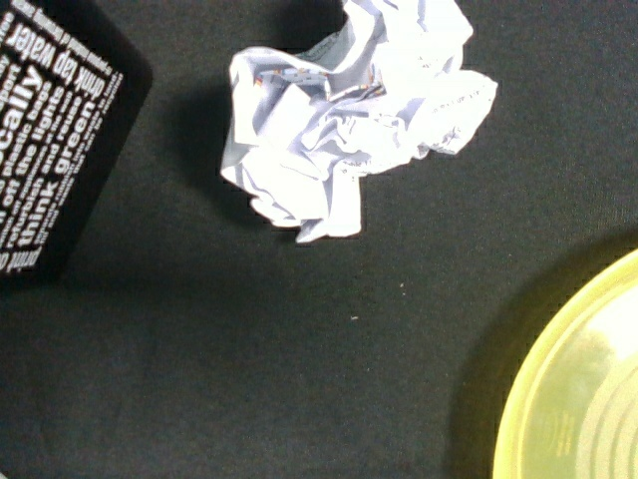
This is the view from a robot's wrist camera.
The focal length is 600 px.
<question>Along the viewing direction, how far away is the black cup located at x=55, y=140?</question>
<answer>Close to 177 millimeters.</answer>
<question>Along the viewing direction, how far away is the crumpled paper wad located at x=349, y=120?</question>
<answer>Close to 190 millimeters.</answer>
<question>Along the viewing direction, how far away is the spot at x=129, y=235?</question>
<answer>Close to 232 millimeters.</answer>
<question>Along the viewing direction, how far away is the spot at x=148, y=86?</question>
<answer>Close to 228 millimeters.</answer>
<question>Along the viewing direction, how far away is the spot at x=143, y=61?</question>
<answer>Close to 218 millimeters.</answer>
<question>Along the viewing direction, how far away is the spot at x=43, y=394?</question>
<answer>Close to 233 millimeters.</answer>
